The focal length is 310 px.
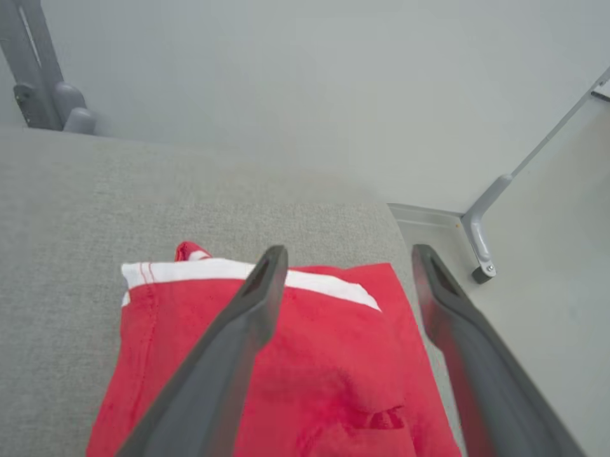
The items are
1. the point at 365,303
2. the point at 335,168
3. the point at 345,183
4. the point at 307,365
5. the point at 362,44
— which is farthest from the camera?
the point at 335,168

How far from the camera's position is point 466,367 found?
66mm

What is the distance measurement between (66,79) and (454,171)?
0.78 meters

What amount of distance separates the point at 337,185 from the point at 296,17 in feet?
0.96

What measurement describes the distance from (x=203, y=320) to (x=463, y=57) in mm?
593

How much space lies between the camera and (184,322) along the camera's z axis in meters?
0.17

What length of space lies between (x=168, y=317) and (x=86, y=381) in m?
0.07

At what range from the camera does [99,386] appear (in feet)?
0.65

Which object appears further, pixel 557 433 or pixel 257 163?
pixel 257 163

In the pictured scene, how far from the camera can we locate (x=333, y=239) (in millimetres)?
320

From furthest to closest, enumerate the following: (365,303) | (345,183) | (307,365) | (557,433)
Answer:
(345,183) > (365,303) > (307,365) > (557,433)

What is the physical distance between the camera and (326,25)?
1.597 feet

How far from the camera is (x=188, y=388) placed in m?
0.06

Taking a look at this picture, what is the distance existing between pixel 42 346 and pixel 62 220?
0.335ft

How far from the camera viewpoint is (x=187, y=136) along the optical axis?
2.114ft

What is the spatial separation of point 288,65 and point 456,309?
0.55 metres

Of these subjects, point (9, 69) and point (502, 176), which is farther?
point (502, 176)

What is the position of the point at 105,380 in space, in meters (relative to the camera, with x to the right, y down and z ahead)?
(-0.121, 0.093, 0.200)

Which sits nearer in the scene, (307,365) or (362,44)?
(307,365)

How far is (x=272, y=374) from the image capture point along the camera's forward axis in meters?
0.16

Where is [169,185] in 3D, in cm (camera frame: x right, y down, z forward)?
(-12.9, -4.1, 31.6)

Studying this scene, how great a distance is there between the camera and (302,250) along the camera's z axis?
299 millimetres

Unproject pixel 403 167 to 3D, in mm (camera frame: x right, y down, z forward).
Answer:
(229, -142, 708)
